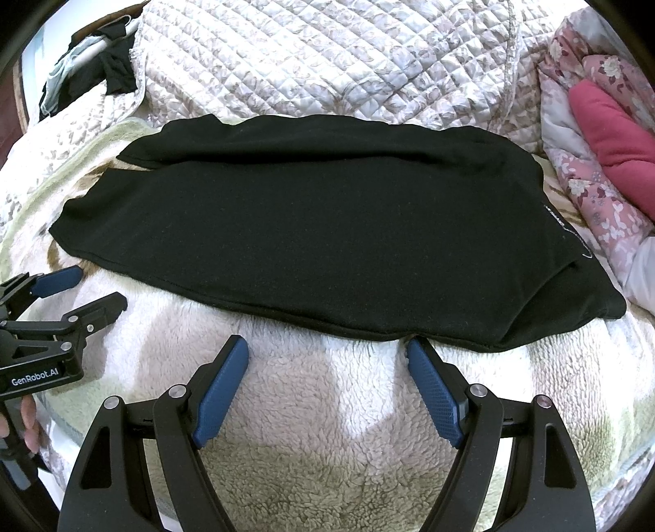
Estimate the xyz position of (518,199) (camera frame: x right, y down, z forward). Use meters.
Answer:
(0.170, -0.066, 0.167)

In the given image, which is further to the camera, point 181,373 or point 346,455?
point 181,373

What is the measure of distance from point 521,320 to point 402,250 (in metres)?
0.08

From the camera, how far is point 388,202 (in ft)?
0.57

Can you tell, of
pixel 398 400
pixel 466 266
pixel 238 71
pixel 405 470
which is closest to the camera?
pixel 405 470

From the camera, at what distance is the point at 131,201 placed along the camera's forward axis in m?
0.20

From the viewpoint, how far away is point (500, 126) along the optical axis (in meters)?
0.32

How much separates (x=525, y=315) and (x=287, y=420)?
13.2cm

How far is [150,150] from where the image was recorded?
26.5 centimetres

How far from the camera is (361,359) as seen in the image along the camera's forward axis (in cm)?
10.9

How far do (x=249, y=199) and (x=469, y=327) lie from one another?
0.574 feet

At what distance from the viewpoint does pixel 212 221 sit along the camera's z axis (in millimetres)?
170

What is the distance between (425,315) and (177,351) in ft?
0.41

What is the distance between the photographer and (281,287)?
129mm

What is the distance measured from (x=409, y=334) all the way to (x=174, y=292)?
13.1 cm

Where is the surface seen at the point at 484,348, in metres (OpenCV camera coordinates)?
(0.078, 0.036, 0.103)

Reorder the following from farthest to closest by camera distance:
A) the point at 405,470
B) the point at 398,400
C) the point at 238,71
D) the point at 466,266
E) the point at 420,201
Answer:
the point at 238,71 → the point at 420,201 → the point at 466,266 → the point at 398,400 → the point at 405,470

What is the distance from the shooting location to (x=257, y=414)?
0.09 metres

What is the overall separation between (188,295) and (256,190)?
4.24 inches

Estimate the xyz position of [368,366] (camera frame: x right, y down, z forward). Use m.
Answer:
(0.019, 0.041, 0.107)

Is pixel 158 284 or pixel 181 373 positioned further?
pixel 158 284

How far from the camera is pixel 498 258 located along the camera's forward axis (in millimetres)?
132

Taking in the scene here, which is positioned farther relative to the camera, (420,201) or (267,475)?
(420,201)
